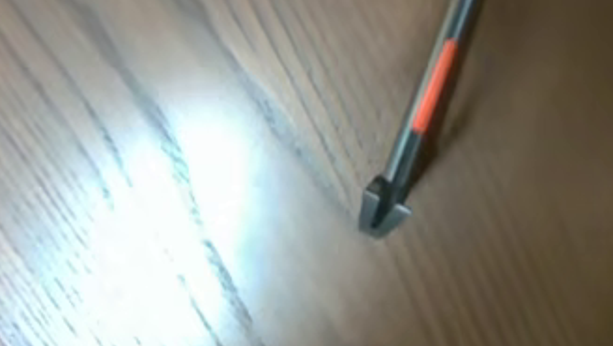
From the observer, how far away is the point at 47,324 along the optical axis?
0.982 feet

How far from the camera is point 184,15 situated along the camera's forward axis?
253 mm

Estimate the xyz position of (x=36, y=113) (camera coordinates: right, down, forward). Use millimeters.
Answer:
(-118, -26, 273)

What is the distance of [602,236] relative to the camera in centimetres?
25.3

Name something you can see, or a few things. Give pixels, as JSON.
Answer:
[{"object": "orange band", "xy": [445, 64]}]

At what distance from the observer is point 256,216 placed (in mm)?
271

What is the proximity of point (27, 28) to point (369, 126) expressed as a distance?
151mm

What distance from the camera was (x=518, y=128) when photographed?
247 millimetres

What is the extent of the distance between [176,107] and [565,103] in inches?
6.39

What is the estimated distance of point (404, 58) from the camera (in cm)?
24.5

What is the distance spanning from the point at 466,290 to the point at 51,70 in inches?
8.06

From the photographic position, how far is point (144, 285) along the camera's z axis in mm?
287

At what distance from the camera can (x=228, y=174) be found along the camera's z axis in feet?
0.877

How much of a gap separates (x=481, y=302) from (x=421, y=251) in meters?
0.036

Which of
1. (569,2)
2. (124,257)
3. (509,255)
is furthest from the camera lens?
(124,257)

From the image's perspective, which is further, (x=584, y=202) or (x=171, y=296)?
(x=171, y=296)

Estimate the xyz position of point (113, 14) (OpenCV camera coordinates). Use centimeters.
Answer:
(-8.0, -6.6, 25.7)

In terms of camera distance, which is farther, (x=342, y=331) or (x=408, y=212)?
(x=342, y=331)
